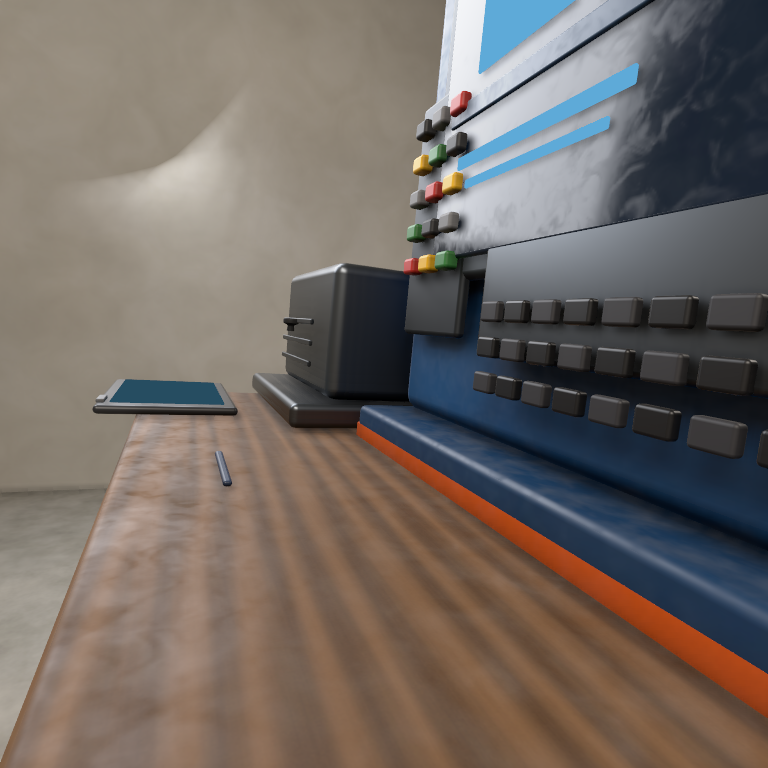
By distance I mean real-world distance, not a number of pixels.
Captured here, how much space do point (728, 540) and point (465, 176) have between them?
0.540m

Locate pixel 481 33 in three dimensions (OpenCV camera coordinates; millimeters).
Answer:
(134, -481, 668)

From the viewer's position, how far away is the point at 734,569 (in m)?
0.339

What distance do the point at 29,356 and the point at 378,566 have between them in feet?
9.445

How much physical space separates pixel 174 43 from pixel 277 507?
3.071 meters

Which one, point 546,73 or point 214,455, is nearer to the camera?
point 546,73

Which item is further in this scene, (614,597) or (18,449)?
(18,449)

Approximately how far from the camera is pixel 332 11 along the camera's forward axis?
9.634ft

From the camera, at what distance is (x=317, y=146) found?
3011 millimetres

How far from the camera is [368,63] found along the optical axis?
10.045ft

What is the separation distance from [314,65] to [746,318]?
3.279 metres

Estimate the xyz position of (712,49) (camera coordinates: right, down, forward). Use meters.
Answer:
(0.251, -0.256, 0.373)

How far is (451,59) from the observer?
0.755 metres

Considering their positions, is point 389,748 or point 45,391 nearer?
point 389,748

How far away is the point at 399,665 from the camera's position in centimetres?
29.9

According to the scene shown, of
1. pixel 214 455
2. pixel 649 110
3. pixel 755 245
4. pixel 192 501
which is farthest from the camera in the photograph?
pixel 214 455

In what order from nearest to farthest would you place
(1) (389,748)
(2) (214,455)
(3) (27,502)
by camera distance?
(1) (389,748) < (2) (214,455) < (3) (27,502)

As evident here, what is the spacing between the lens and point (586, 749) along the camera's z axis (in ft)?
0.817

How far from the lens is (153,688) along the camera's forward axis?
0.863 ft

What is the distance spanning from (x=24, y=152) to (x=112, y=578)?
2.950 m

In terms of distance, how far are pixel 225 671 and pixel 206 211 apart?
294.5 cm

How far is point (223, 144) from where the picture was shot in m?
2.805

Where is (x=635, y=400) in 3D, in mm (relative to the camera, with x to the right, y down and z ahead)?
(239, 16, 464)
